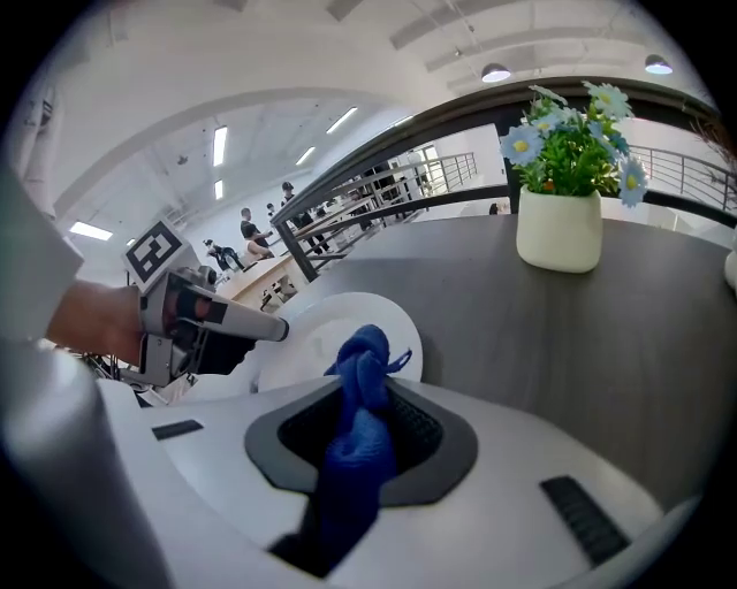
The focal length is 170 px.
<question>From this vantage point, how far off is the point at (446,310)? [inches] Reply in plain English.</question>
<answer>About 9.3 in from the camera.</answer>
<question>Is the point at (423,203) nearer the camera than the point at (495,205), or is it the reverse? Reply in plain English.</question>
<answer>Should be the point at (423,203).</answer>
<question>Checking: how far is the point at (423,203) from the point at (480,371)? [inches] Reply in plain English.</question>
<answer>About 18.3 in.</answer>
<question>What distance separates the point at (244,301) from the camera? [inches] Reply in plain English.</question>
<answer>The depth is 30.8 in.</answer>
<question>camera to the point at (359,282) distance pls
[inches] Reply in plain English.</question>
<answer>The point at (359,282) sits about 15.6 in away.</answer>
<question>depth check: the point at (463,284) beyond the point at (480,371)? Return a boolean.</question>
<answer>true</answer>
